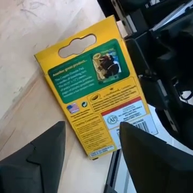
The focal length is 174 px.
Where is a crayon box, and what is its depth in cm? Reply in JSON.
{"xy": [94, 91], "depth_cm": 15.1}
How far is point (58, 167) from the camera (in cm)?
8.5
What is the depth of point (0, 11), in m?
0.13
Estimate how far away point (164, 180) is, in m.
0.06
